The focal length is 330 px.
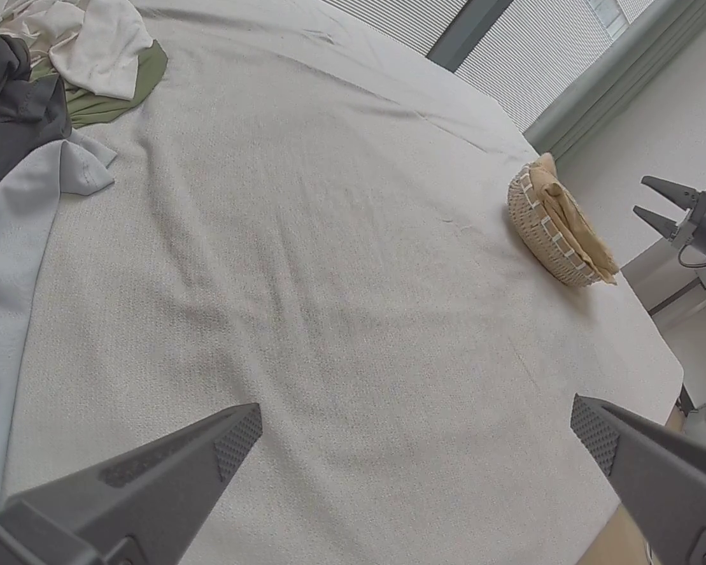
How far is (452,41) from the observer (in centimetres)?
114.6

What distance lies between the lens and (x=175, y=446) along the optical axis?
68 mm

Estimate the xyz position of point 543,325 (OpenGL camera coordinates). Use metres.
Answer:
(0.269, -0.068, -0.421)

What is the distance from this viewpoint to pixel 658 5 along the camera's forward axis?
823mm

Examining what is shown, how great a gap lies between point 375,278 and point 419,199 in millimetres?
177

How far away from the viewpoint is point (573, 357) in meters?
0.417

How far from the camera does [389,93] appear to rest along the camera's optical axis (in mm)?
608

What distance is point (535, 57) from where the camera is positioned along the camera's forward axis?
1194 mm

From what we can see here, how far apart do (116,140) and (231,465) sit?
11.80 inches

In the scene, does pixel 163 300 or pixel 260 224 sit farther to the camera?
pixel 260 224

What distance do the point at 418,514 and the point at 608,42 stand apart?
2099mm

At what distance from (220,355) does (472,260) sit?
1.090 feet

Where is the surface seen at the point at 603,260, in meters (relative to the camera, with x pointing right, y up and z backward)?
(0.433, 0.029, -0.470)

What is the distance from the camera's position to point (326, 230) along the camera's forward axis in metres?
0.327

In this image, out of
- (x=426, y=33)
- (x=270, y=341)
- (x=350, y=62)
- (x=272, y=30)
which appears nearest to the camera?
(x=270, y=341)

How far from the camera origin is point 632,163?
4.507ft

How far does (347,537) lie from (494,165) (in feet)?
2.489

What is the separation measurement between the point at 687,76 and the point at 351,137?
6.924 ft

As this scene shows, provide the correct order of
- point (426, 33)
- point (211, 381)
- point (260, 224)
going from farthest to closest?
point (426, 33)
point (260, 224)
point (211, 381)

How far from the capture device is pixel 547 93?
138.2 cm

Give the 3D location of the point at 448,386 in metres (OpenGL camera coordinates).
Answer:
(0.086, -0.098, -0.295)

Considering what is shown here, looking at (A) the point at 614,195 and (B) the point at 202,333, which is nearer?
(B) the point at 202,333

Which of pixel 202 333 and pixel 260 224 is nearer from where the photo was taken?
pixel 202 333
